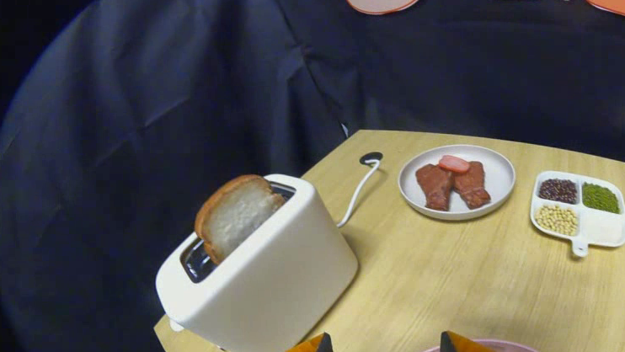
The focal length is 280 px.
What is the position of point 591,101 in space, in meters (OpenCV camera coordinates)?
(0.545, -0.230, 0.336)

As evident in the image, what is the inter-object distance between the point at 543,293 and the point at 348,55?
94.4cm

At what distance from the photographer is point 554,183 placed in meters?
0.318

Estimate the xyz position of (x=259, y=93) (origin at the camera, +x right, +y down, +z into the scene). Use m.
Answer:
(-0.203, -0.344, 0.952)

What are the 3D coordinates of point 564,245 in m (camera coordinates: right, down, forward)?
(0.320, 0.089, 0.235)

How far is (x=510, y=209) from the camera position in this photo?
33.4cm

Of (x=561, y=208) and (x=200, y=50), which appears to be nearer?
(x=561, y=208)

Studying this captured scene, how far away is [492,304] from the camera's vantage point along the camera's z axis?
22.7 cm

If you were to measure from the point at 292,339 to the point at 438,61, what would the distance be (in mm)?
763

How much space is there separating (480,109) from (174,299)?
0.762m

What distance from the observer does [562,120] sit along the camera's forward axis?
1.386 ft

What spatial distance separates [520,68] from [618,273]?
522 mm

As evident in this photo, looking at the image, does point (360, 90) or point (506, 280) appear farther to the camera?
point (360, 90)

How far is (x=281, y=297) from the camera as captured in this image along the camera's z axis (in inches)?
10.21

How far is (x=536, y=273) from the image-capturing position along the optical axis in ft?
0.746

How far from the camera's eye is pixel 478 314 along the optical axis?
0.225m

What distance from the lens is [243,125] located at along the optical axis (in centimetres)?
94.5

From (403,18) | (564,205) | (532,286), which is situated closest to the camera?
(532,286)

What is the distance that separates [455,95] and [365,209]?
46.4 centimetres

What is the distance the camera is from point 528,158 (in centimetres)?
41.5

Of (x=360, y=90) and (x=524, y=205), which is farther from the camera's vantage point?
(x=360, y=90)

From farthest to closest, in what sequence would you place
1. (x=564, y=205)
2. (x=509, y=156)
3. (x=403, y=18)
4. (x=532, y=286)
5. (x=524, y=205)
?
(x=403, y=18) → (x=509, y=156) → (x=524, y=205) → (x=564, y=205) → (x=532, y=286)

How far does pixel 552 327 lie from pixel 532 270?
0.298 ft
